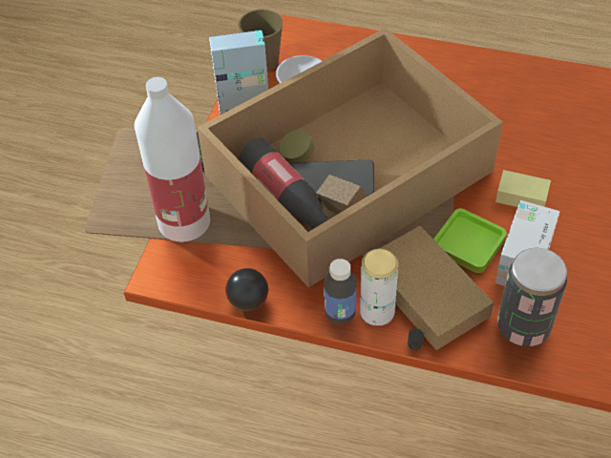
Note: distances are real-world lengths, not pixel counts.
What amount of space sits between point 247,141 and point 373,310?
40.8cm

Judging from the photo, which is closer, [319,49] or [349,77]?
[349,77]

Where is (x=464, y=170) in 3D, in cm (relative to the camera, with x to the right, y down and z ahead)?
(26.4, -9.7, 158.9)

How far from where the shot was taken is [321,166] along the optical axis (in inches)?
64.65

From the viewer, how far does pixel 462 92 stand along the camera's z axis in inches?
63.35

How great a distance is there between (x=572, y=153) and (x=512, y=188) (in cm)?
16.4

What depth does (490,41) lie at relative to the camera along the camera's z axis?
3234 mm

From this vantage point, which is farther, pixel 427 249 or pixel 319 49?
pixel 319 49

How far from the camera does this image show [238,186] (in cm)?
155.4

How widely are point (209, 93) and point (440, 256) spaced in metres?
1.765

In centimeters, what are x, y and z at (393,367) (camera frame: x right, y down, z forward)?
(22.7, 35.7, 246.6)

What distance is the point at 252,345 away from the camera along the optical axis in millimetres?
2519

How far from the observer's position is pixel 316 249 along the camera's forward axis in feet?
4.775

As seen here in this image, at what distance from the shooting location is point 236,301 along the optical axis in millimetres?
1456

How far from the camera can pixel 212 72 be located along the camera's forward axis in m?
3.176

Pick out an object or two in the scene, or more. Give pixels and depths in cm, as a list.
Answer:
- bottle (172, 164): 143.3 cm

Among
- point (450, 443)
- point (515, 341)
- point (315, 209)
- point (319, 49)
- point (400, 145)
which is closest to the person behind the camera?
point (515, 341)

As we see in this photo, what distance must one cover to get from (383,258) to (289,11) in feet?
7.013
